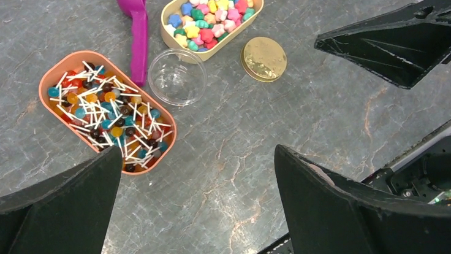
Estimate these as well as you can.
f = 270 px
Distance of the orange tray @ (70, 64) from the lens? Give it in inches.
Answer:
It's about 14.5 in away.
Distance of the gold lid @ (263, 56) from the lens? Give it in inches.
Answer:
It's about 18.2 in away.
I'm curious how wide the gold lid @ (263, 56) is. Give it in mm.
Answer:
Approximately 82 mm.
